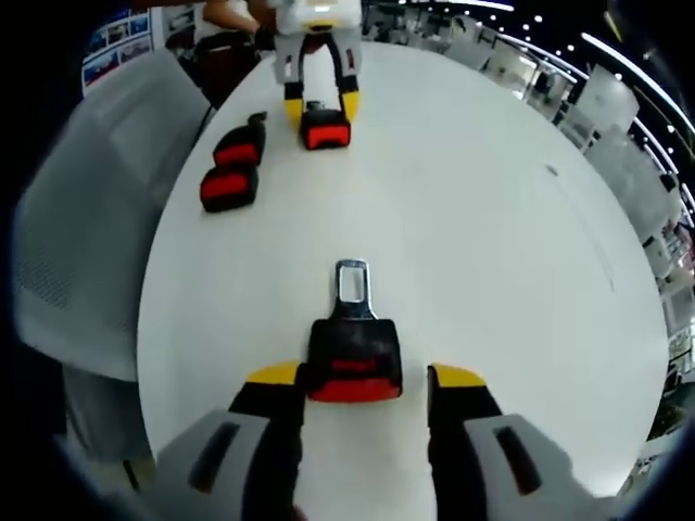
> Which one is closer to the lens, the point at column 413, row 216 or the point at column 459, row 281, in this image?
the point at column 459, row 281
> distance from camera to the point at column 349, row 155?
22.5 cm
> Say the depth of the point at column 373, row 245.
17.2 cm
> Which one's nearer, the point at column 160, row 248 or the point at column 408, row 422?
the point at column 408, row 422
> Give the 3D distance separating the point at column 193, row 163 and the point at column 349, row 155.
19.6 cm
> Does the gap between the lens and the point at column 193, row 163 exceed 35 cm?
no
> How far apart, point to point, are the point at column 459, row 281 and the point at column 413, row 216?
6.8 cm
